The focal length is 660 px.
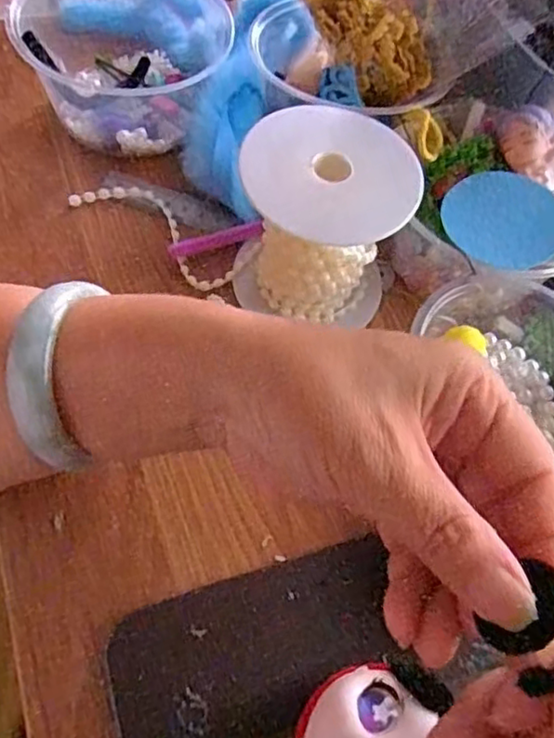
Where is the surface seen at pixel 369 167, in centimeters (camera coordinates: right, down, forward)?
(4.1, -8.9, 28.3)

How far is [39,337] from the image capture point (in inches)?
9.05

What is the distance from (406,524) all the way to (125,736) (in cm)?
14.2

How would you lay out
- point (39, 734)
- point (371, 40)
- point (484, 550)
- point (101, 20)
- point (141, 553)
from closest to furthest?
point (484, 550)
point (39, 734)
point (141, 553)
point (371, 40)
point (101, 20)

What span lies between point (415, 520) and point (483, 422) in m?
0.04

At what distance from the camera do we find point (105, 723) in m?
0.25

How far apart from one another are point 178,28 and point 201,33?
2.0cm

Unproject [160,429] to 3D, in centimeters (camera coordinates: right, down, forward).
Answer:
(-4.1, 2.1, 23.7)

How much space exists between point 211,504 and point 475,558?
0.14m

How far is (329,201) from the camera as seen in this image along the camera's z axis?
276mm

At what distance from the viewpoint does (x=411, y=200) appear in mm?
275

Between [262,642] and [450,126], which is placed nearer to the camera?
[262,642]

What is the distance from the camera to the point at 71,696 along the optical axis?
255 mm

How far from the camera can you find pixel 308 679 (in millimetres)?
260

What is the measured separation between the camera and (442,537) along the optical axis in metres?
0.18

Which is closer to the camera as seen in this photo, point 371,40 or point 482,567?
point 482,567

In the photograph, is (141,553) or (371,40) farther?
(371,40)

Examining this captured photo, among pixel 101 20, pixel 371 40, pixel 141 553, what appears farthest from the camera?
pixel 101 20

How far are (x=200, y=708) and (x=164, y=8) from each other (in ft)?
1.30

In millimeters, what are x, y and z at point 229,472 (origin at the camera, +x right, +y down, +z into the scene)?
(-21, 46, 301)

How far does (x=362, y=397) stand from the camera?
0.619ft

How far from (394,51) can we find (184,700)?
0.33 metres

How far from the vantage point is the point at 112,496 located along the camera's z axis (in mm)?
288
